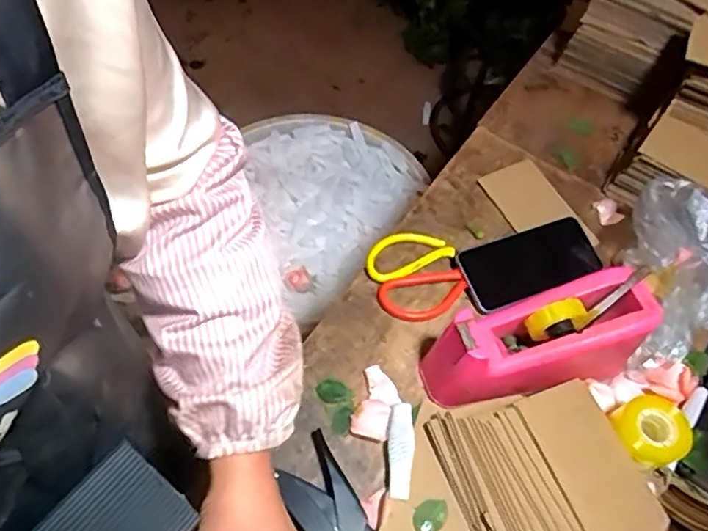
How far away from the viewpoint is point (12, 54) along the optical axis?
0.226 meters

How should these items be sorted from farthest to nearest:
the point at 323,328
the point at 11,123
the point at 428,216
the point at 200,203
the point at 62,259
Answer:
1. the point at 428,216
2. the point at 323,328
3. the point at 200,203
4. the point at 62,259
5. the point at 11,123

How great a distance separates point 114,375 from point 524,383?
36.9cm

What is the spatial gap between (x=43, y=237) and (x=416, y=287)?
1.490 ft

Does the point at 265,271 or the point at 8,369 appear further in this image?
the point at 265,271

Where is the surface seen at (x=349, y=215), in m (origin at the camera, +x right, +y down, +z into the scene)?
(-0.010, -0.099, 1.175)

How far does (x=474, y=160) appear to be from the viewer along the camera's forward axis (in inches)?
29.34

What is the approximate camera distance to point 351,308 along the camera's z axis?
639 millimetres

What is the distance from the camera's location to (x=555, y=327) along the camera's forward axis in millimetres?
554

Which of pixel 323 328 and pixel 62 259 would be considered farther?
pixel 323 328

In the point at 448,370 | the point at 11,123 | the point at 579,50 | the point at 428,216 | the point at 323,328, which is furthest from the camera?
the point at 579,50

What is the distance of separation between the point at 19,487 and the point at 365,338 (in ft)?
1.165

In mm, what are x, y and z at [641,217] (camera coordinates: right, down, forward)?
(298, -50, 627)

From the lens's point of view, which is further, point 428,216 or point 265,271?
point 428,216

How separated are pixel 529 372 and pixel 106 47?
45.0 centimetres

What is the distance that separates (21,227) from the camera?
24.0 cm

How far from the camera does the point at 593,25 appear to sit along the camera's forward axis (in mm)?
776

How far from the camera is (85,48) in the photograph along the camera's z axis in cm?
26.6

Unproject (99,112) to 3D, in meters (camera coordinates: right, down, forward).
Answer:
(-0.129, -0.078, 0.291)

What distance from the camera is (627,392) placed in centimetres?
61.8

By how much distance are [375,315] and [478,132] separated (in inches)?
11.67

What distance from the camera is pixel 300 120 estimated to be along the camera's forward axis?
1.397 metres

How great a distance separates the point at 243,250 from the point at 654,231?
46.2 centimetres
